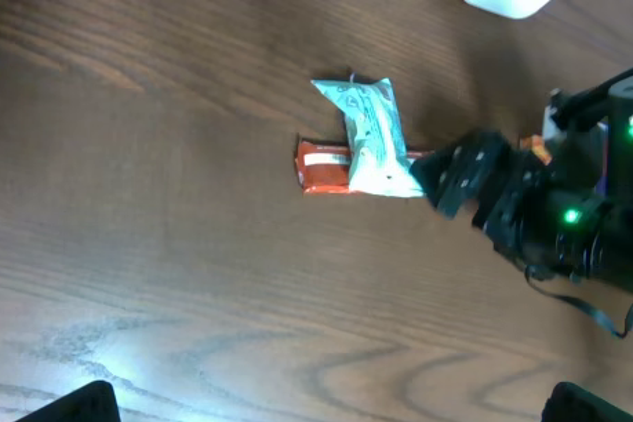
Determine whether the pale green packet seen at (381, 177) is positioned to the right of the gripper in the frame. Yes
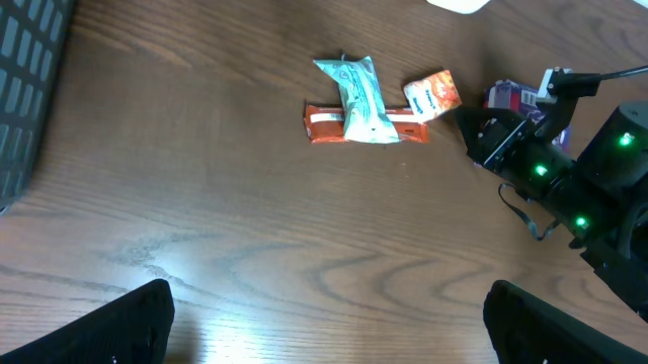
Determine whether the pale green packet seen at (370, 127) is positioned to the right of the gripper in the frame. Yes
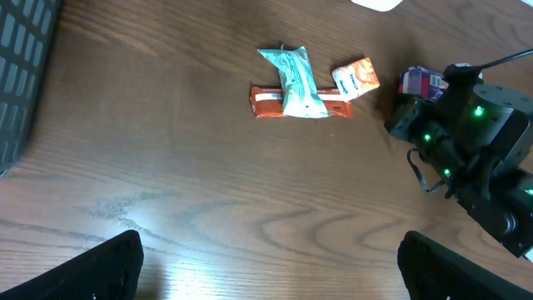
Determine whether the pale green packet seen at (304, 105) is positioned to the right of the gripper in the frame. Yes
